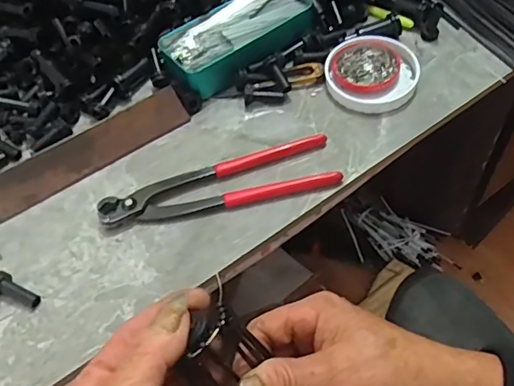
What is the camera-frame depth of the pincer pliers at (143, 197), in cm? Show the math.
Edge pixels: (97, 216), (325, 144)
Actual span across the view ≈ 19.8 cm
Span in pixels = √((325 - 97)² + (216 - 144)²) = 239 px
Focal length ≈ 530 px
Distance = focal length · actual span / span in pixels = 530 · 19.8 / 239 = 43.9 cm
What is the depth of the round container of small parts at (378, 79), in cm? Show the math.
Edge pixels: (324, 73), (421, 73)
Actual span across the view ≈ 9.2 cm
Span in pixels = 421 - 324 = 97 px
Distance = focal length · actual span / span in pixels = 530 · 9.2 / 97 = 50.3 cm
